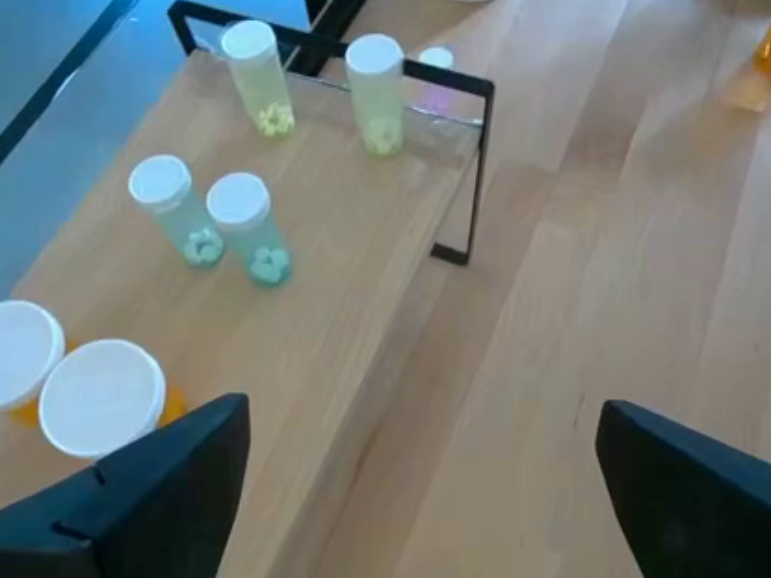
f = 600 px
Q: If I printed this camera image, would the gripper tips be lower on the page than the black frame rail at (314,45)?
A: yes
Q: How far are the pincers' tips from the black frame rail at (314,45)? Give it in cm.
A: 29.3
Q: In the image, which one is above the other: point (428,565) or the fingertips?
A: the fingertips
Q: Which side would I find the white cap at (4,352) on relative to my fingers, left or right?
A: left
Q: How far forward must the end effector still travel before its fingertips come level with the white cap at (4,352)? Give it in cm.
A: 11.9
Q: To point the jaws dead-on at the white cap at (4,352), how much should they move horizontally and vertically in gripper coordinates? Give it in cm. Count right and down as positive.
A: (-15.4, 3.5)
